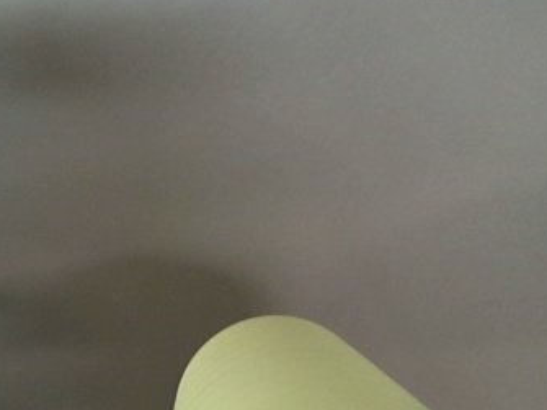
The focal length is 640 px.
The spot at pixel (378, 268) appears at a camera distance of 265 mm.
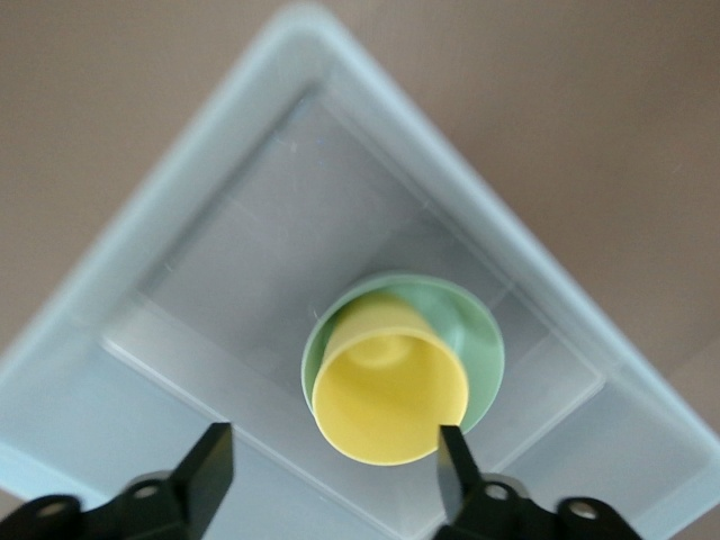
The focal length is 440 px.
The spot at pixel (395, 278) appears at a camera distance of 269 mm.
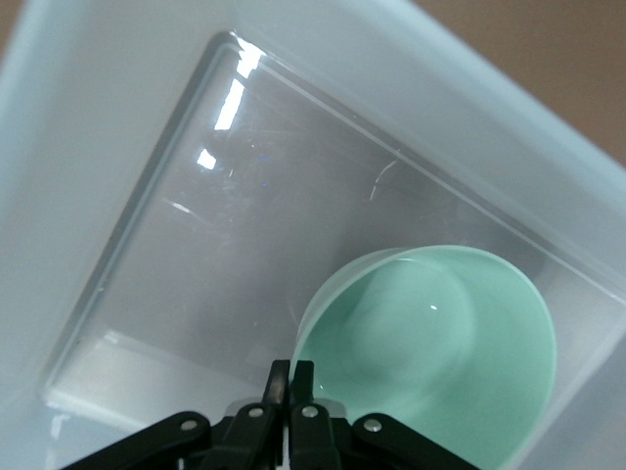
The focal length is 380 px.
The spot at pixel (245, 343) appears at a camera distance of 216 mm.
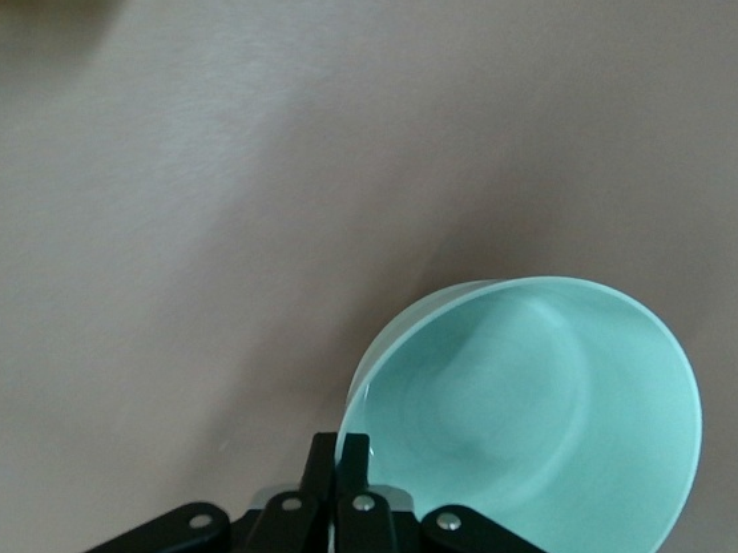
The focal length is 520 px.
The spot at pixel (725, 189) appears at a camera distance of 198 mm.
